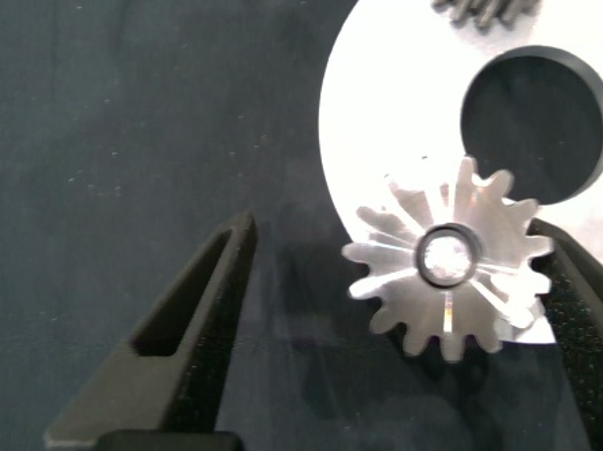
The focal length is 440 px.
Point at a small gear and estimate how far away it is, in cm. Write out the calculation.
Pixel: (449, 251)
Edges: (349, 293), (542, 236)
Apparent size = √((542 − 349)² + (293 − 236)²) = 201 px
Real size ≈ 4.8 cm
Depth = focal length × real size ÷ apparent size = 440 × 4.8 ÷ 201 = 10.5 cm
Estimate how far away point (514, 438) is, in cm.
14.2
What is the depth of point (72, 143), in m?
0.137
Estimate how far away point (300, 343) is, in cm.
14.0
